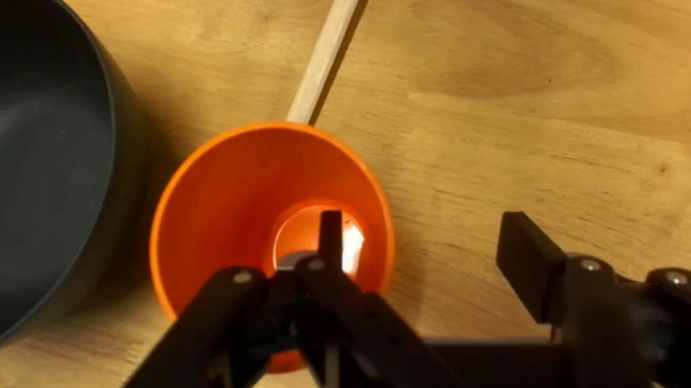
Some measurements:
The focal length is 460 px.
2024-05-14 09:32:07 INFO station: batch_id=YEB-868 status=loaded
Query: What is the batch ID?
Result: YEB-868
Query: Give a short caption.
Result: A black gripper reaches over an orange cup beside a dark bowl on a wooden table.
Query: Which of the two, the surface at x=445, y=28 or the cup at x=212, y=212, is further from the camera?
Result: surface at x=445, y=28
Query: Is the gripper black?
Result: Yes, it's black.
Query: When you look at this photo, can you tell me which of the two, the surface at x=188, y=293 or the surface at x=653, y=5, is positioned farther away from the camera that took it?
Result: surface at x=653, y=5
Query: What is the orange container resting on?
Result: The orange container is resting on a wooden surface.
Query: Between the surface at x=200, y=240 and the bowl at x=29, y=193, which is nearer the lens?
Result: surface at x=200, y=240
